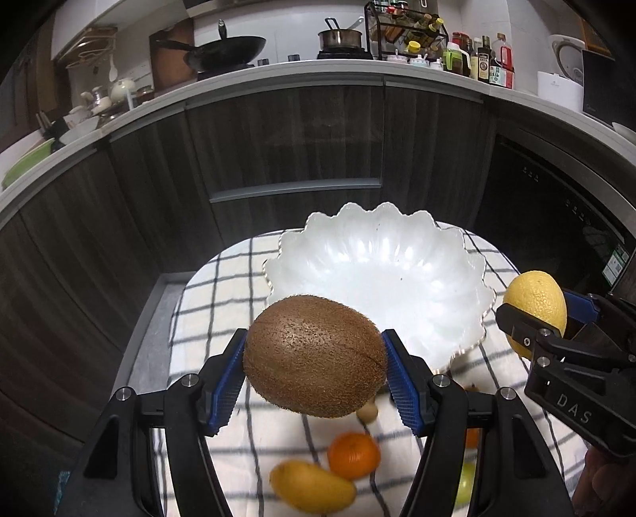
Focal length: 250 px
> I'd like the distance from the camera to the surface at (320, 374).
3.2 inches.
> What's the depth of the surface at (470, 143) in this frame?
24.8 inches.
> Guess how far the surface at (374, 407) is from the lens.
8.3 inches.
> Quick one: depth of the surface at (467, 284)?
11.2 inches.
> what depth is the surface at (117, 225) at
27.6 inches.
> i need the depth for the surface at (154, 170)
26.3 inches.
